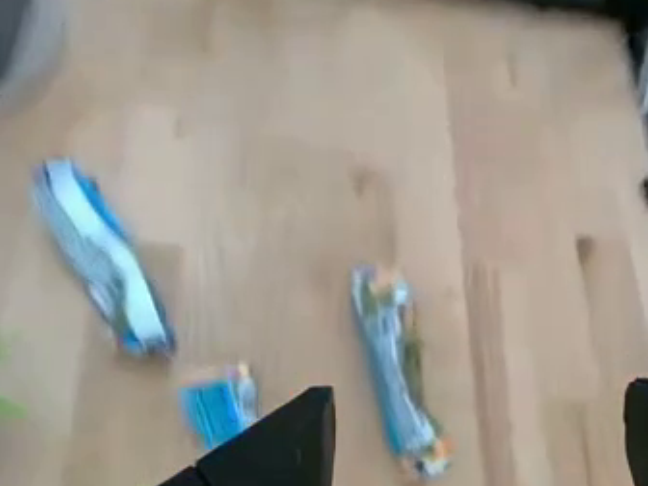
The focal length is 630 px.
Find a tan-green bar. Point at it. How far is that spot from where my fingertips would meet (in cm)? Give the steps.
Where the fingertips would meet: pixel (475, 403), depth: about 11.0 cm
Tan-green bar: pixel (400, 369), depth: about 37.4 cm
Forward = object depth - fingertip depth = 37.4 - 11.0 = 26.4 cm
Right of the fingertips: about -2.1 cm
Down from the fingertips: about 2.6 cm
Distance = sqrt(forward^2 + right^2 + down^2) = sqrt(26.4^2 + (-2.1)^2 + 2.6^2) = 26.6 cm
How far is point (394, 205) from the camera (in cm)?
45.4
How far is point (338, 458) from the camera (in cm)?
36.6
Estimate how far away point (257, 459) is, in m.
0.076
